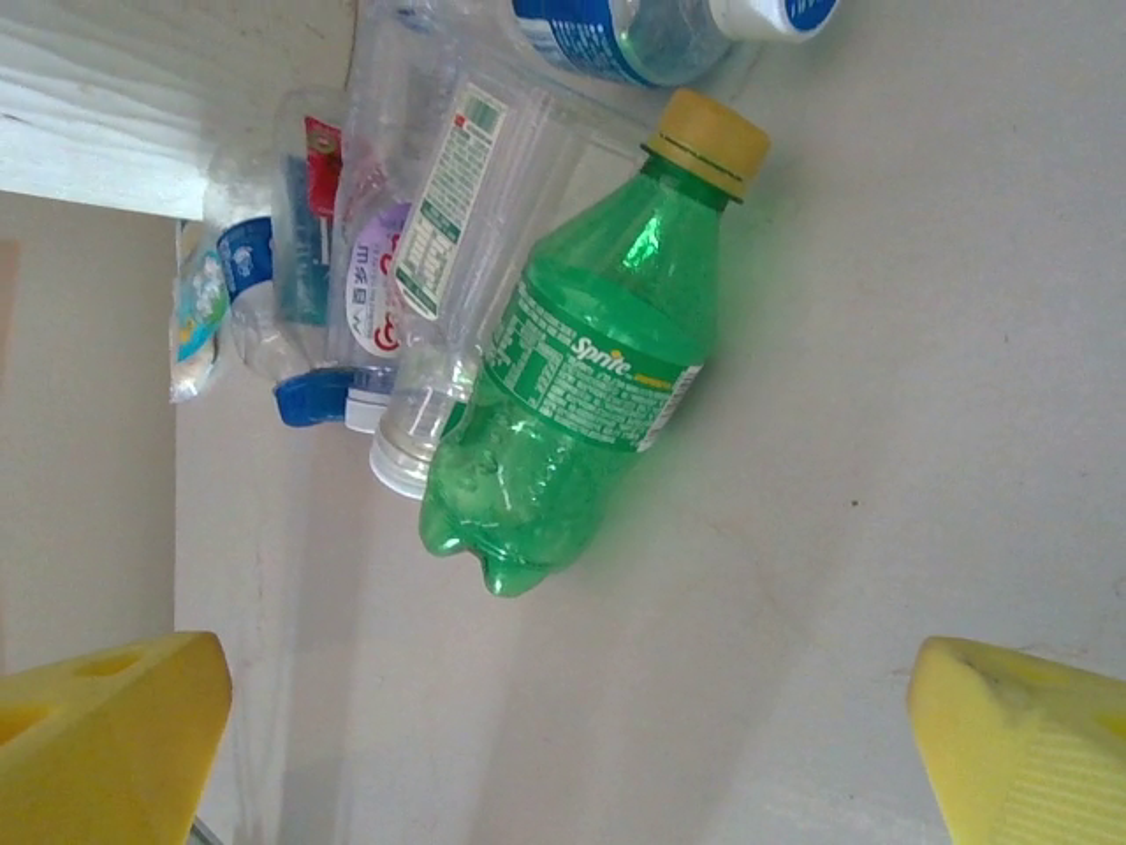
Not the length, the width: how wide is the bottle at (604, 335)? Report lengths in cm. Approx. 5.5 centimeters
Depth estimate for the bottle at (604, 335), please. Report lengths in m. Approx. 0.181 meters
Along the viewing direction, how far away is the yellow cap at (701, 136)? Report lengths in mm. Approx. 174 millimeters
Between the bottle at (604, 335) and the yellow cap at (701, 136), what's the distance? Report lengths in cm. Approx. 5.6 centimeters
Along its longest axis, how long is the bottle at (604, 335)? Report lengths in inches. Approx. 5.8 inches
